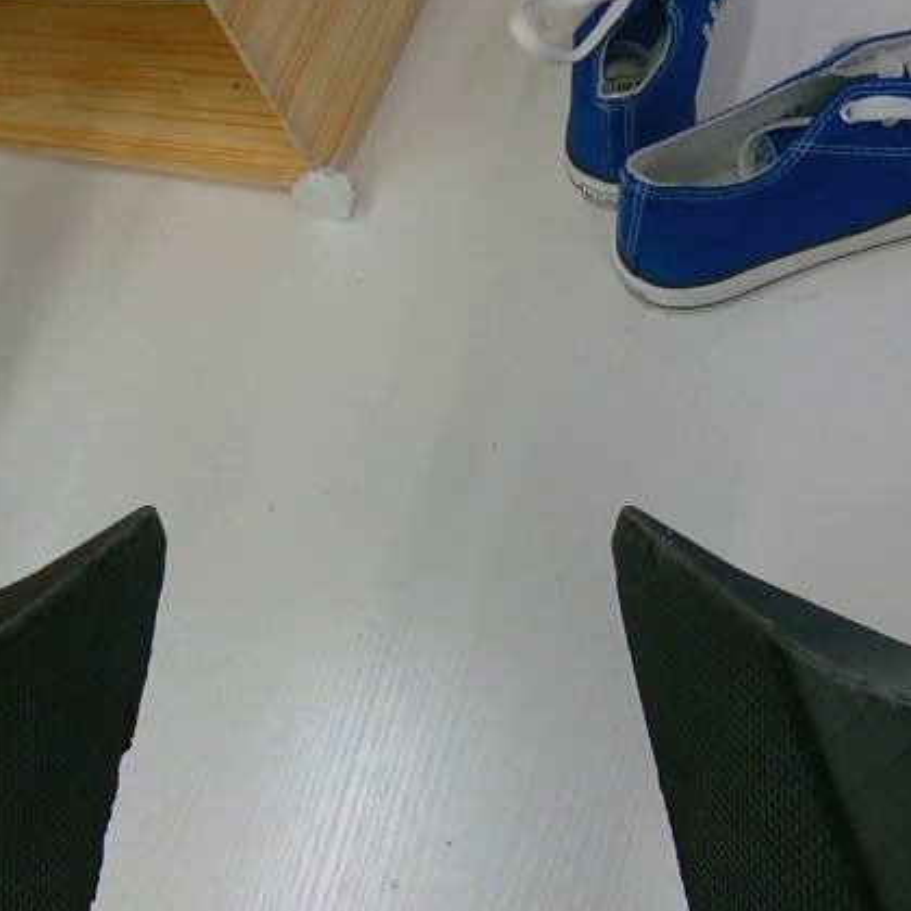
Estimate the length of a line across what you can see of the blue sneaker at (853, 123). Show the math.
Actual size ≈ 9.1 cm
Endpoints: (831, 55), (891, 241)
Apparent size = √((891 − 831)² + (241 − 55)²) = 195 px
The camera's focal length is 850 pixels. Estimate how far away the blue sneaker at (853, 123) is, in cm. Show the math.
Distance from the camera = focal length × actual size ÷ apparent size = 850 × 9.1 ÷ 195 = 39.7 cm
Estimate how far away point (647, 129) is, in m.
0.40
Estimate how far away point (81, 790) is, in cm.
10.9
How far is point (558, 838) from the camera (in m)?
0.34
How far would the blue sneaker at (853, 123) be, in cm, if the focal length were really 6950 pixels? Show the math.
Distance from the camera = focal length × actual size ÷ apparent size = 6950 × 9.1 ÷ 195 = 324.3 cm
